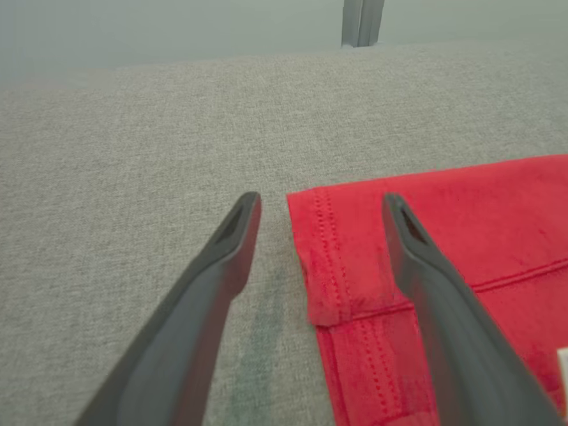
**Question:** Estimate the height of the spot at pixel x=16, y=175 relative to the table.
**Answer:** 0.0 centimetres

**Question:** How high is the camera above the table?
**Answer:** 12.6 centimetres

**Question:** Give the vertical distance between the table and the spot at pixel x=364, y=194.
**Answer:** 1.8 centimetres

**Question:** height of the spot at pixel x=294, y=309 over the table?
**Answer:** 0.0 centimetres

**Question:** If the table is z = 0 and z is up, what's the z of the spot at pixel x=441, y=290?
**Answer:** 5.7 centimetres

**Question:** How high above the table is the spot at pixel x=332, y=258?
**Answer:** 1.6 centimetres

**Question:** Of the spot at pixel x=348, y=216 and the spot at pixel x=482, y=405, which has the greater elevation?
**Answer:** the spot at pixel x=482, y=405

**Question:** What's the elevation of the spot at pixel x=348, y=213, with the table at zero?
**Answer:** 1.9 centimetres

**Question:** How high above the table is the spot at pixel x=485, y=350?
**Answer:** 6.2 centimetres

